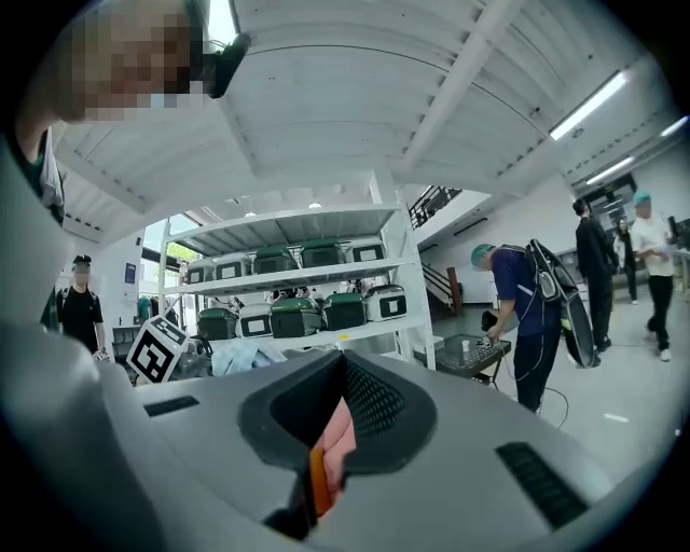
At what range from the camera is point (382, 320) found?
1.14 m

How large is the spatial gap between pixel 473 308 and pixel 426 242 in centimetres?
269.8

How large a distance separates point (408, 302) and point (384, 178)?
1443mm

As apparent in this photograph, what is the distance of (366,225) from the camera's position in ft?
4.83

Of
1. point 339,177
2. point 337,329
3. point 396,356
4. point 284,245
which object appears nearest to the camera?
point 337,329

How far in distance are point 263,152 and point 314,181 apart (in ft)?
2.26

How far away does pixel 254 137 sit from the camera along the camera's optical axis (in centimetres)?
126.0

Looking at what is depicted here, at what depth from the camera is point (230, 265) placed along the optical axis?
3.657 ft

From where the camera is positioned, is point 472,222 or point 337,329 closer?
point 337,329

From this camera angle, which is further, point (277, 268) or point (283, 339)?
point (277, 268)

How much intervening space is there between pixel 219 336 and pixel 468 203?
185.42 inches

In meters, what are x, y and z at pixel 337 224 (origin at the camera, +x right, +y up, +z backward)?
(-0.064, 0.421, -1.374)

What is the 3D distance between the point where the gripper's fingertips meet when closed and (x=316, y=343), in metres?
0.94

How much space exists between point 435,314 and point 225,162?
5365 millimetres

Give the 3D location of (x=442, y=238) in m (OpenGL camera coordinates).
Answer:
(3.459, 1.229, -5.222)

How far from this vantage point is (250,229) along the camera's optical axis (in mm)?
1145

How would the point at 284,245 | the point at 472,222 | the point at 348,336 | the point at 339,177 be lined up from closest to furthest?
the point at 348,336 < the point at 284,245 < the point at 339,177 < the point at 472,222

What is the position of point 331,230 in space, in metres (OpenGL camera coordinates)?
(-0.129, 0.402, -1.479)

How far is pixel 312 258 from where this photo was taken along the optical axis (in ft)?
3.69

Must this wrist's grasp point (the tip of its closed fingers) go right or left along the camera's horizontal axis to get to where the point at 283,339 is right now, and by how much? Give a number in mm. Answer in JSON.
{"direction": "left", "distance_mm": 403}

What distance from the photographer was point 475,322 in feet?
9.86

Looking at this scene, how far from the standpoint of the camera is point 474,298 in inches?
166.45

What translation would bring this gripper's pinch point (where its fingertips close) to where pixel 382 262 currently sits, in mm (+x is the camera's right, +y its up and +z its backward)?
(251, 124, -951)

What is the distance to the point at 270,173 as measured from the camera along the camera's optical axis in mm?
1680

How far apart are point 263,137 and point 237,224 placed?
1.10 meters

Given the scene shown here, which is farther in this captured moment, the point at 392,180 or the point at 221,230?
the point at 392,180

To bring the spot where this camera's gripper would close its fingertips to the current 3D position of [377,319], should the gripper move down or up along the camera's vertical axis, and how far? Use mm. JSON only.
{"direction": "down", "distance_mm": 283}
